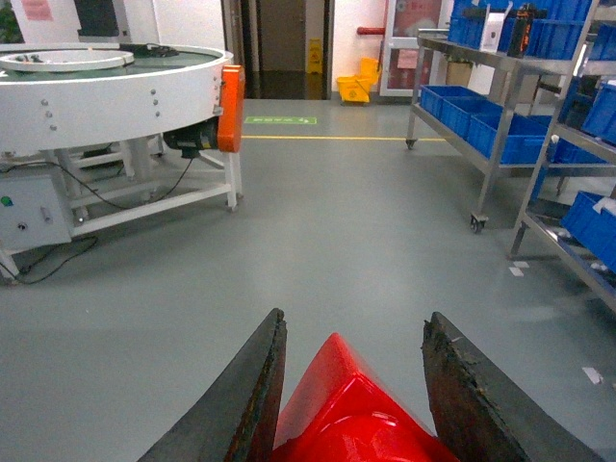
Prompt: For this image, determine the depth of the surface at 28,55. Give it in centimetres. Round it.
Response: The surface at 28,55 is at a depth of 210 cm.

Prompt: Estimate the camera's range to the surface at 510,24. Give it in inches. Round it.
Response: Relative to the camera, the surface at 510,24 sits at a depth of 84 in.

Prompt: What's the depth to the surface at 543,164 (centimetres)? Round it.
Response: The surface at 543,164 is at a depth of 170 cm.

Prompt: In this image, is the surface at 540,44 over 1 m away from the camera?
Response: Yes.

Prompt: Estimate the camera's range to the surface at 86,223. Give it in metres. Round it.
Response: Measured from the camera, the surface at 86,223 is 1.86 m away.

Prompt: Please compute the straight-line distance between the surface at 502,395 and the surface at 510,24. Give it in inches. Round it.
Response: A straight line from the surface at 502,395 to the surface at 510,24 would be 103 in long.

